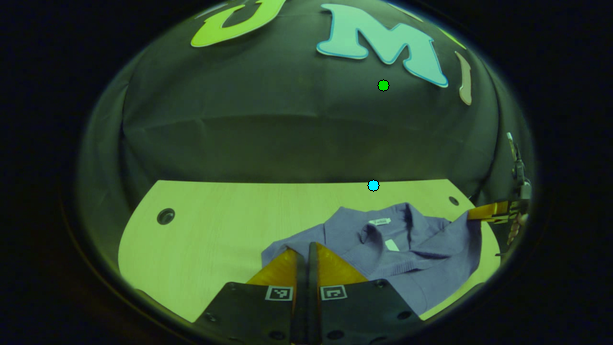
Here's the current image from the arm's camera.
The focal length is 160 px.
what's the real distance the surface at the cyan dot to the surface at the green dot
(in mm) 327 mm
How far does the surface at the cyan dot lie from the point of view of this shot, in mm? 440 mm
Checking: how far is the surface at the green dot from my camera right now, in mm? 271 mm
